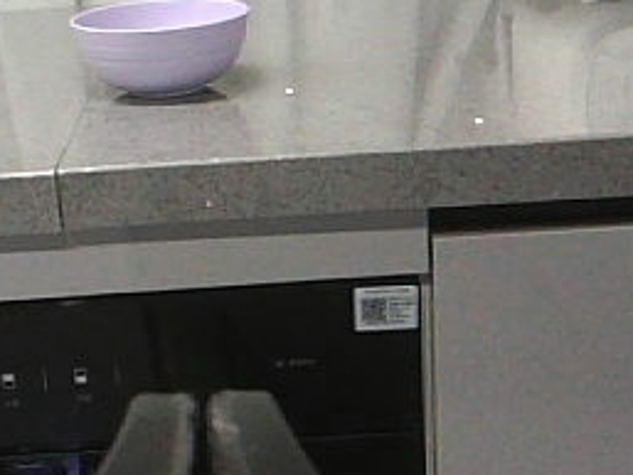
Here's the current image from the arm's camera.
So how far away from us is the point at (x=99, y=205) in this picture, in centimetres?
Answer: ~73.7 centimetres
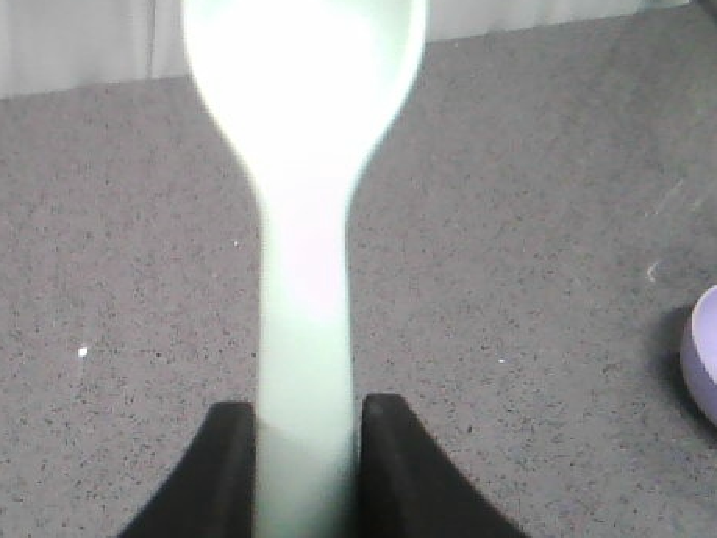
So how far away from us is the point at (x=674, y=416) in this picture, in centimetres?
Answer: ~57.4 centimetres
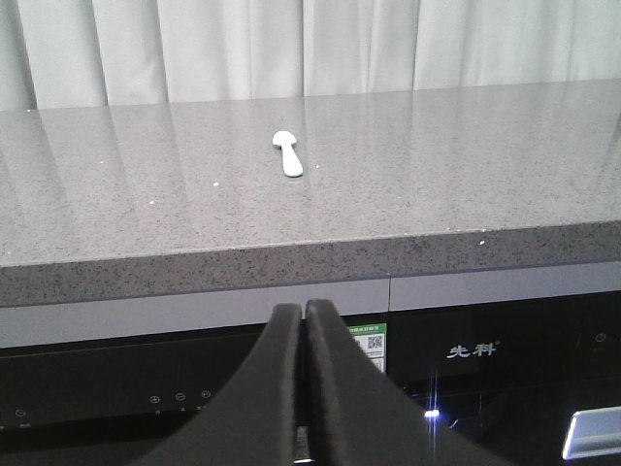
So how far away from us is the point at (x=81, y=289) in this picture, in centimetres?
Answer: ~40.8 centimetres
